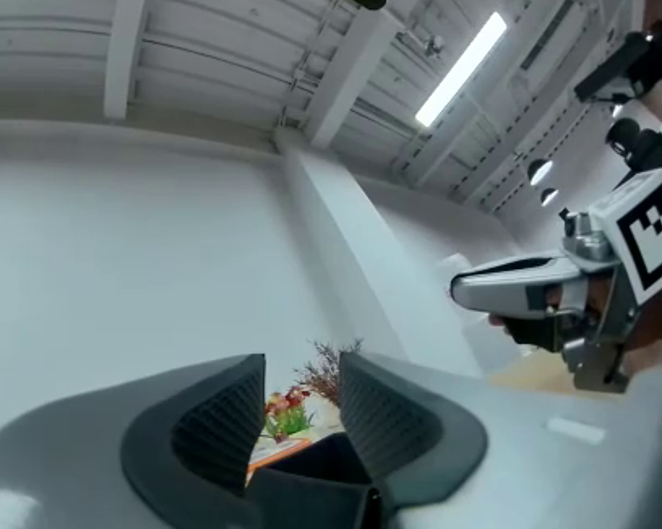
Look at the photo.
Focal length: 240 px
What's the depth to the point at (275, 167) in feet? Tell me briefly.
The scene depth at the point at (275, 167) is 7.1 feet.
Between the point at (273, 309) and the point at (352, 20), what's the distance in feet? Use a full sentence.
A string stretched from the point at (273, 309) to the point at (352, 20) would measure 8.3 feet.
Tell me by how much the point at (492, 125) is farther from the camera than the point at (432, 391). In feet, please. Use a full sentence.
The extra depth of the point at (492, 125) over the point at (432, 391) is 10.9 feet.
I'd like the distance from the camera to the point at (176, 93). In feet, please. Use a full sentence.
The distance between the camera and the point at (176, 93) comes out to 5.0 feet.
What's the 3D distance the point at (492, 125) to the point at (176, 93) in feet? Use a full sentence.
The distance from the point at (492, 125) to the point at (176, 93) is 15.0 feet.
